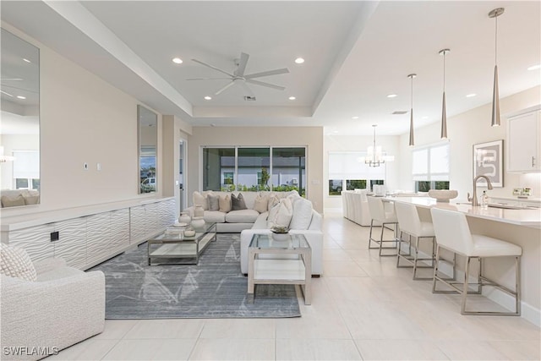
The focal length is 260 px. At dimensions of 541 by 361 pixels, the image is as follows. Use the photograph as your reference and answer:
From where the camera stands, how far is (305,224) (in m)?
3.31

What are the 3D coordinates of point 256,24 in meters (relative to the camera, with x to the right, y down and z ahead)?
(-0.17, -1.91, 3.20)

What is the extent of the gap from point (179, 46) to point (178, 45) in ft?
0.16

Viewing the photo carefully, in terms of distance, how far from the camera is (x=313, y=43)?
3652 millimetres

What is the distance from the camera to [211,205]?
5.98 meters

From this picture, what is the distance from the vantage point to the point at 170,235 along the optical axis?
12.6 feet

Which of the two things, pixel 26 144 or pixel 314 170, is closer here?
pixel 26 144

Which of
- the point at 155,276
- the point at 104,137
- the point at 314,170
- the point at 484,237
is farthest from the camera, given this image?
the point at 314,170

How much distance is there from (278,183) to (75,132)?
569cm

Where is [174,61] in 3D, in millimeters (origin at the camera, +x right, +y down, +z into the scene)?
(-1556, -1933, 4230)

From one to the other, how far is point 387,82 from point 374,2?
2.17 meters

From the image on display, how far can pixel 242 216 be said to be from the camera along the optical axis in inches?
219

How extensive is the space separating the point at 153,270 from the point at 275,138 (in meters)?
5.72

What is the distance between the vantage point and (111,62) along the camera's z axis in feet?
11.8

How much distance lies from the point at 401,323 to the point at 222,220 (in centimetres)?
399

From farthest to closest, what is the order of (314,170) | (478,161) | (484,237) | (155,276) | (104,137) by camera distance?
1. (314,170)
2. (478,161)
3. (104,137)
4. (155,276)
5. (484,237)

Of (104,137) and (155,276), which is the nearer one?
(155,276)

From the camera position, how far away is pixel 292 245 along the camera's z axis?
8.87ft

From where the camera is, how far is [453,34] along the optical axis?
2943 millimetres

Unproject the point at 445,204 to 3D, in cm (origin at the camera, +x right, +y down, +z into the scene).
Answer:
(222, 30, 332)

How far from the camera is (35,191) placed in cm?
301

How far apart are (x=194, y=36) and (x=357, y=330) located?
382 cm

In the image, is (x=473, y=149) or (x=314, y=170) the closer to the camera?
(x=473, y=149)
